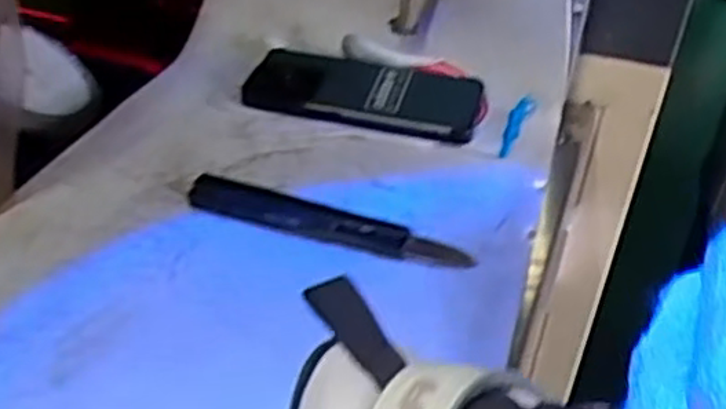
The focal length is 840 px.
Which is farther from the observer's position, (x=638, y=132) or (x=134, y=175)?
(x=638, y=132)

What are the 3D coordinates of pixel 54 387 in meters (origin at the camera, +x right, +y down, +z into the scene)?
(-0.138, 0.082, 0.368)

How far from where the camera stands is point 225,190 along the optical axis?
1.624 ft

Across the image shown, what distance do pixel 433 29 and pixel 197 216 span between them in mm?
261

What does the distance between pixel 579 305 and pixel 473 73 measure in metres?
0.245

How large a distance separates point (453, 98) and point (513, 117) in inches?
1.77

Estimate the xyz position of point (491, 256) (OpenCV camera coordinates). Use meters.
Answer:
(0.072, 0.030, 0.478)

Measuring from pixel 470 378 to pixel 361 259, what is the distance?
10.16 inches

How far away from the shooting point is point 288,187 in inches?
20.49

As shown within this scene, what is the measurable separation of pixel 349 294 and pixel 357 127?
34.9 centimetres

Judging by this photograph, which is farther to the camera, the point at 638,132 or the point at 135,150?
the point at 638,132

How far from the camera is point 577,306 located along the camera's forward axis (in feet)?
2.459

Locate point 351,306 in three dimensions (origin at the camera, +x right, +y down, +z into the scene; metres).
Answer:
(-0.003, 0.029, 0.239)

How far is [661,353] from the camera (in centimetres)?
17.1

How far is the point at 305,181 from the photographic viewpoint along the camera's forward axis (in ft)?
1.759

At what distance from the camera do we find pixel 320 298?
9.43 inches

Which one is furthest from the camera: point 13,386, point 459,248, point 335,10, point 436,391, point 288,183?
point 335,10

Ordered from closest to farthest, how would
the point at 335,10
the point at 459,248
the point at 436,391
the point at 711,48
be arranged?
the point at 436,391 → the point at 459,248 → the point at 335,10 → the point at 711,48

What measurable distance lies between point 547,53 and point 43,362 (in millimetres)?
419

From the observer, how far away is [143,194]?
501 millimetres

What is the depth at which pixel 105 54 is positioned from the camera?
2.830ft

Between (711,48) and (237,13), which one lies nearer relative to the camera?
(237,13)

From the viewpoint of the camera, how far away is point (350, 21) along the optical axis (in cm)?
66.0
